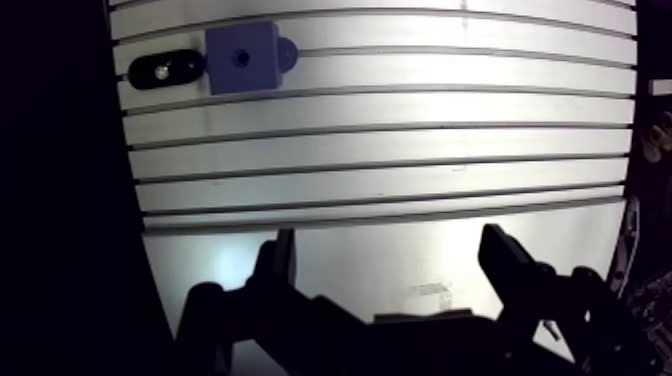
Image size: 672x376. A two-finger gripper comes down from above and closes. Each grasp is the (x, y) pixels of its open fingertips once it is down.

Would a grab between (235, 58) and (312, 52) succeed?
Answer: No

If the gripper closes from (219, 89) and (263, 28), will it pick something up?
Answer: No

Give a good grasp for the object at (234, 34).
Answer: [[238, 22], [244, 95]]

